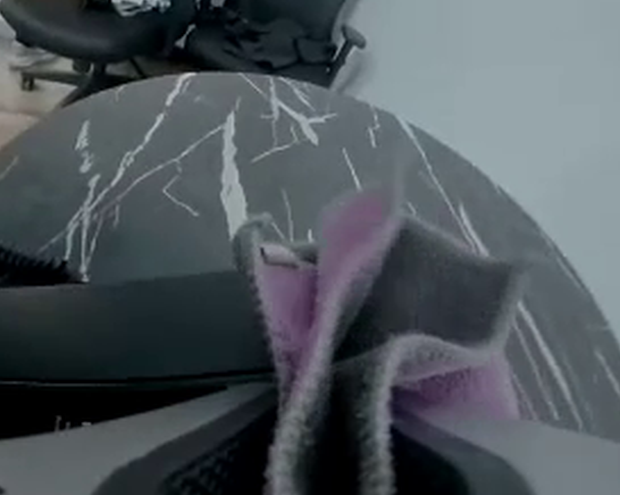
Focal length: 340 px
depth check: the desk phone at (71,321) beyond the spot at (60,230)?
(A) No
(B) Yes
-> A
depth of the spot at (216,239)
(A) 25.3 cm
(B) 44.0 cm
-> A
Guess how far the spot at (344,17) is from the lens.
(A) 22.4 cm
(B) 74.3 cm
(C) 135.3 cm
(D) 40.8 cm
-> C
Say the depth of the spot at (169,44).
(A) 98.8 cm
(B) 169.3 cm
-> A
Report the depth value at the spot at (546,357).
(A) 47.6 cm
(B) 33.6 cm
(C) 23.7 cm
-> B
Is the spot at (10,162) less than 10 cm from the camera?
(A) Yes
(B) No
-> B
